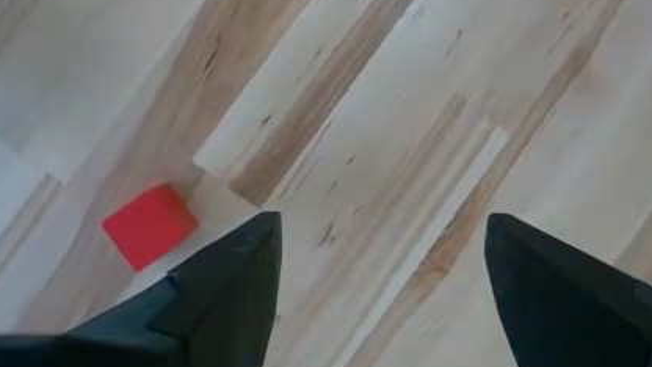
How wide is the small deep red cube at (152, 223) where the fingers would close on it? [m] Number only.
0.037

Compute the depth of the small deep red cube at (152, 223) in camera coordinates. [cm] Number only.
23.2

